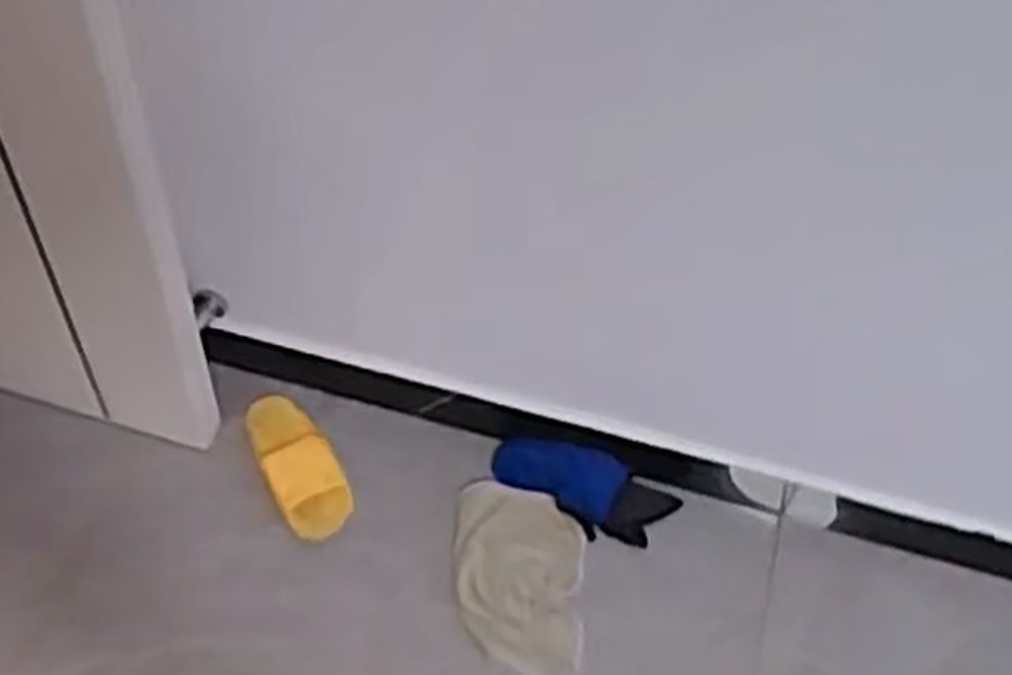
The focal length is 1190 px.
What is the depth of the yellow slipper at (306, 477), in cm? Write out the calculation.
Opposite edges: (264, 395), (333, 535)
Physical size parallel to the image plane ≈ 19.6 cm
Size in pixels = √((333 - 264)² + (535 - 395)²) = 156 px
Depth = focal length · physical size / size in pixels = 1190 · 19.6 / 156 = 149.5 cm
